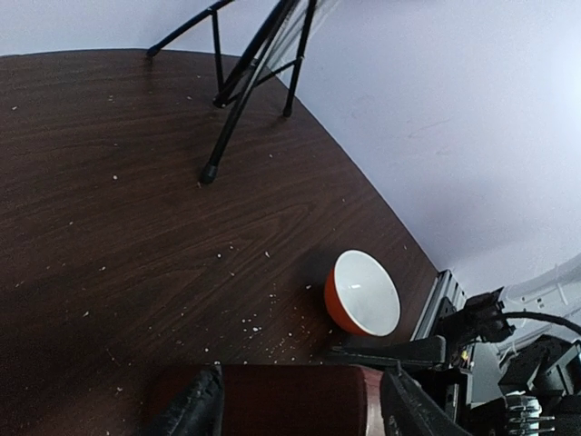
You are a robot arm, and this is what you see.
Does the camera see the spot at pixel 201,383 at a greater distance than the spot at pixel 189,172? Write 1 for yes and 0 for no.
0
Does the camera see the spot at pixel 461,386 at a greater distance than the spot at pixel 167,347? Write 1 for yes and 0 for no.
0
Does the camera see the spot at pixel 172,334 at a greater distance than the spot at pixel 518,210? Write 1 for yes and 0 for no.
0
Camera distance of the spot at pixel 132,80 (cm)? Round it.
40 centimeters.
Compute the norm of the vector from the spot at pixel 167,347 to the spot at pixel 201,383. I need it in cm. Round it.
20 centimeters.
